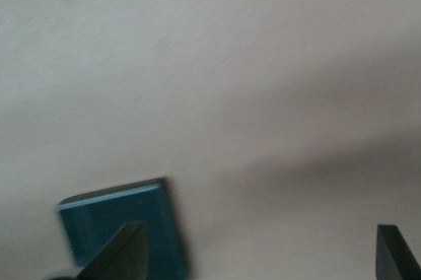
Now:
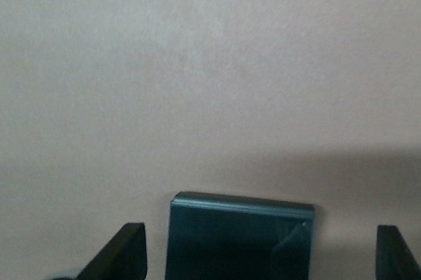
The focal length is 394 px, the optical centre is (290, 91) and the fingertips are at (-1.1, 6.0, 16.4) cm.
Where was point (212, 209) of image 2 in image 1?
[89, 204]
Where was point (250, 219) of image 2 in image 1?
[117, 204]
